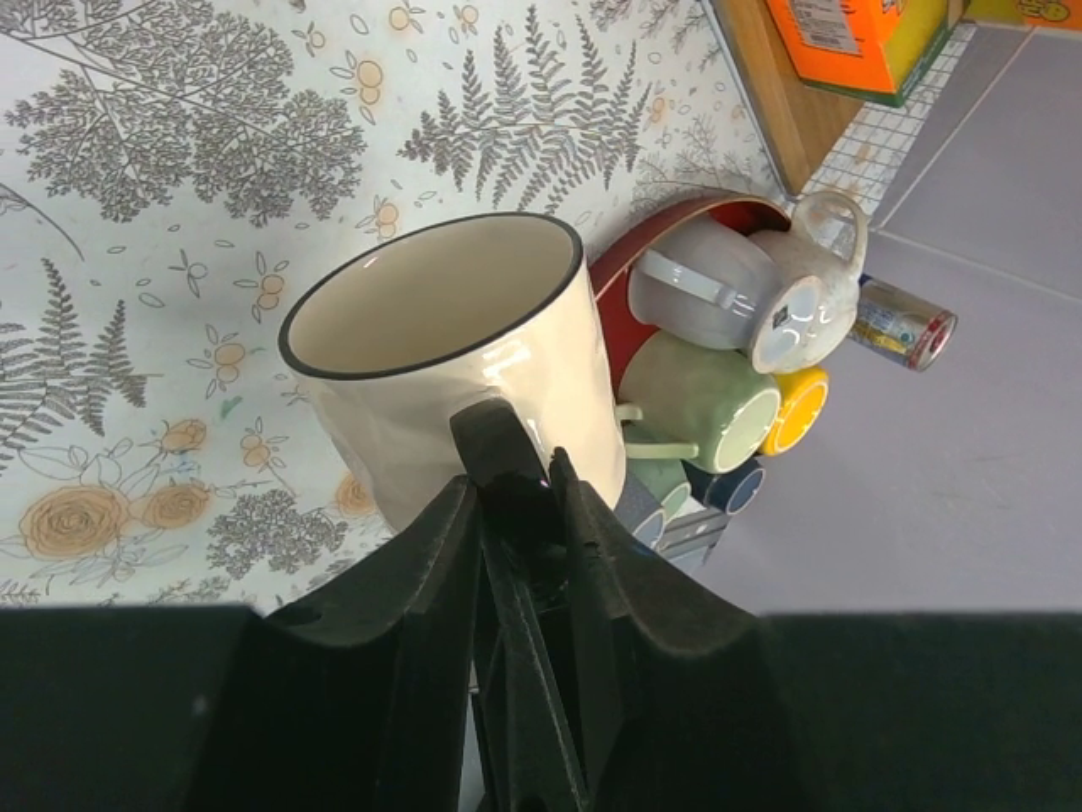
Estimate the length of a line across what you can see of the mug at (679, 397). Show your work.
True span ≈ 11.1 cm
Edges: (623, 380), (770, 426)
Span in the image = sqrt((770 - 623)^2 + (426 - 380)^2) = 154 px
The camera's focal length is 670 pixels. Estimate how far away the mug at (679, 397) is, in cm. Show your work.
Depth = focal length * true span / span in the image = 670 * 11.1 / 154 = 48.3 cm
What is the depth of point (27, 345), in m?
0.239
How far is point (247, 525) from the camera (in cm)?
34.9
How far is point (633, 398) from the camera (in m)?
0.484
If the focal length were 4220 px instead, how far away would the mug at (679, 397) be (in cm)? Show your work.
Depth = focal length * true span / span in the image = 4220 * 11.1 / 154 = 304.2 cm
